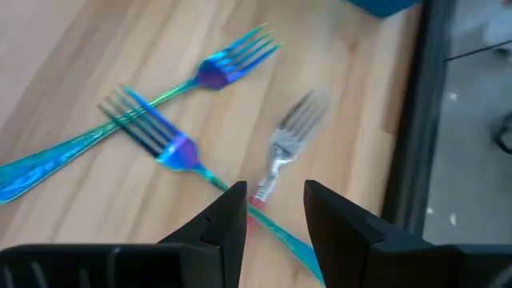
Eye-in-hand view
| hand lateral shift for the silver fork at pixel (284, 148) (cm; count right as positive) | 1.2 |
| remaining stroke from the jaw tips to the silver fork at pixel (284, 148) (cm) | 9.6 |
